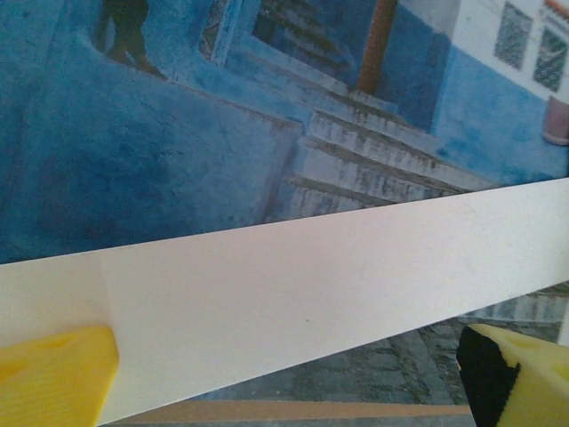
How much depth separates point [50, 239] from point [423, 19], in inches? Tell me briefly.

That's about 1.3 in.

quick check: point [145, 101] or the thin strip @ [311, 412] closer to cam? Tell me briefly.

Point [145, 101] is closer.

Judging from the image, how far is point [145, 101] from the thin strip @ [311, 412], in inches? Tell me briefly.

Roughly 4.6 in.

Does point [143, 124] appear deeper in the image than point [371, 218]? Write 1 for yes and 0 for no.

0

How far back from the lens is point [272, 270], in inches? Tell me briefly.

Close to 4.2 in.

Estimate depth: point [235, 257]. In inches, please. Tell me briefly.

Looks like 4.0 in.

